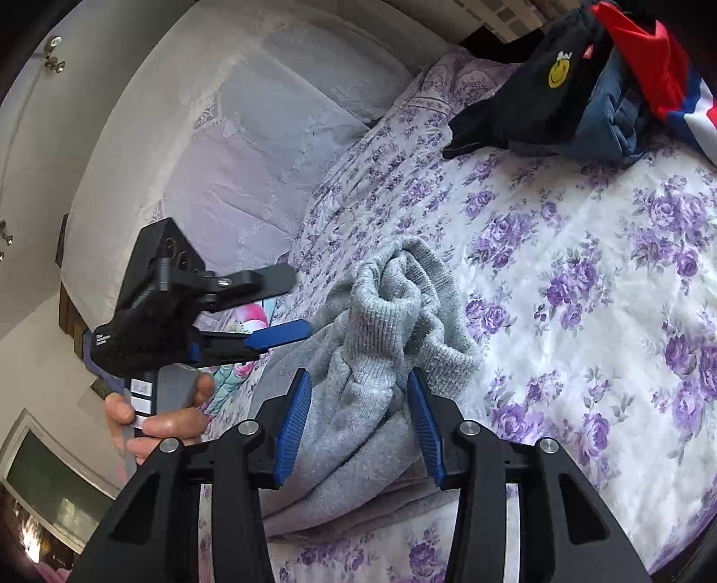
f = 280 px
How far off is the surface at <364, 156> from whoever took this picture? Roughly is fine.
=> 69 centimetres
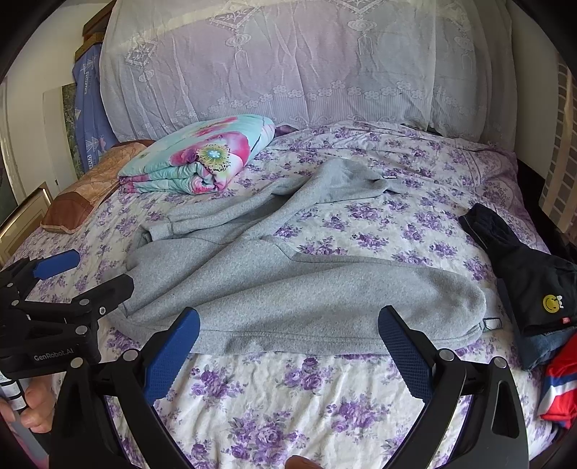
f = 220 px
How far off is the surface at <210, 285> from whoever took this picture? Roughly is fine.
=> 29 centimetres
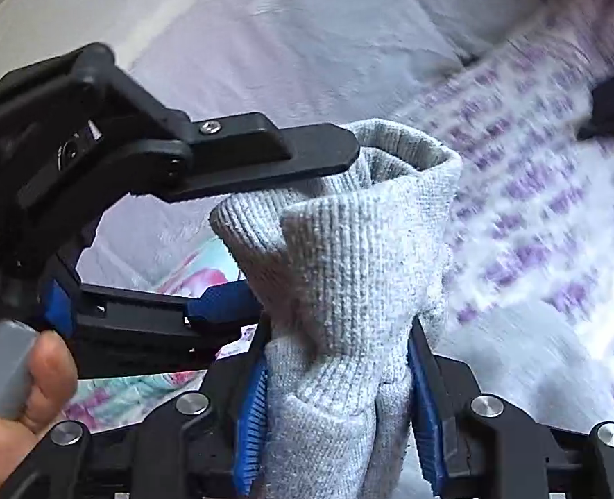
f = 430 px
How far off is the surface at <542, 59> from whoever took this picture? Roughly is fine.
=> 63 centimetres
